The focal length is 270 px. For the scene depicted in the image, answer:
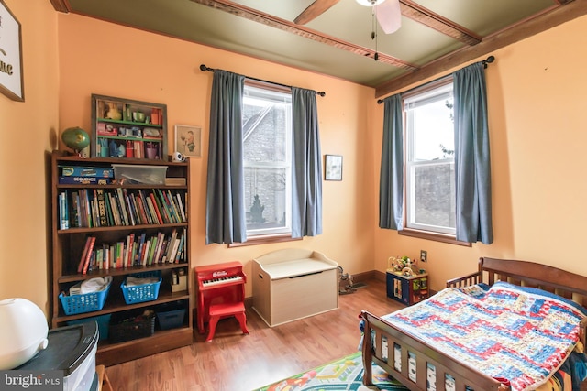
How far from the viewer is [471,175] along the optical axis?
2.65 metres

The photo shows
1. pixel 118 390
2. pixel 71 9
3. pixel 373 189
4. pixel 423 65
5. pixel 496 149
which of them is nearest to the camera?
pixel 118 390

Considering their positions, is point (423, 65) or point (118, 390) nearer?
point (118, 390)

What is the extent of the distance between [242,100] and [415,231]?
101 inches

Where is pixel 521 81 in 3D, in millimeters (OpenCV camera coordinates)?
(2003, -1008, 2365)

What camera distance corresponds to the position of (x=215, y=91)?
8.79ft

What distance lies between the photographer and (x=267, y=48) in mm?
2768

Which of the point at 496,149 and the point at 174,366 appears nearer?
the point at 174,366

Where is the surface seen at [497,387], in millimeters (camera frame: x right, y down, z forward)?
(871, 822, 1148)

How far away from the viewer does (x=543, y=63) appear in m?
2.23

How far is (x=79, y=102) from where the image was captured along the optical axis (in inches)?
87.6

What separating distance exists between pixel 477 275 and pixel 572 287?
0.64 metres

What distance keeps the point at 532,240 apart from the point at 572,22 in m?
1.74

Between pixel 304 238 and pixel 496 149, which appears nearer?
pixel 496 149

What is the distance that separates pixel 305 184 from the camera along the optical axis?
10.3 feet

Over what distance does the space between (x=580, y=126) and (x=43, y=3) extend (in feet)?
13.2

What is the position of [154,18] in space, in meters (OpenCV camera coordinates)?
(-1.17, -1.50, 2.28)

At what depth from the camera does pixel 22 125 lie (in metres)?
1.50

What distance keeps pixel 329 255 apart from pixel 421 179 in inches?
59.1

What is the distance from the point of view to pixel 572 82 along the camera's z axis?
2.08 meters

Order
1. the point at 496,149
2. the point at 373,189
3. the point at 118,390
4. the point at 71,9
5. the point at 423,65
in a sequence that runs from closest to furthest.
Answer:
the point at 118,390 < the point at 71,9 < the point at 496,149 < the point at 423,65 < the point at 373,189

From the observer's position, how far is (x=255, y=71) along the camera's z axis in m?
2.95

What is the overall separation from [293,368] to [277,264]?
3.88 feet
